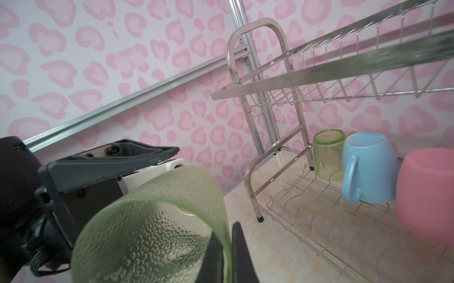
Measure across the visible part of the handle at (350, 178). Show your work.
Actual size ≈ 8.0 cm
Edge pixels: (348, 157), (353, 203)
Size in pixels = √((353 - 348)² + (203 - 157)²) = 46 px
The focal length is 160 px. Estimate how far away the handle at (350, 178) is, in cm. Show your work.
Depth = focal length · actual size / size in pixels = 160 · 8.0 / 46 = 27.8 cm
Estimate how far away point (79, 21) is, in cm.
38.9
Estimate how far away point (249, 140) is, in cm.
67.7
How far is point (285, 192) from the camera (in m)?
0.47
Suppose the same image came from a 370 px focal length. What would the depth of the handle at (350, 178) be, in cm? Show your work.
Depth = focal length · actual size / size in pixels = 370 · 8.0 / 46 = 64.3 cm
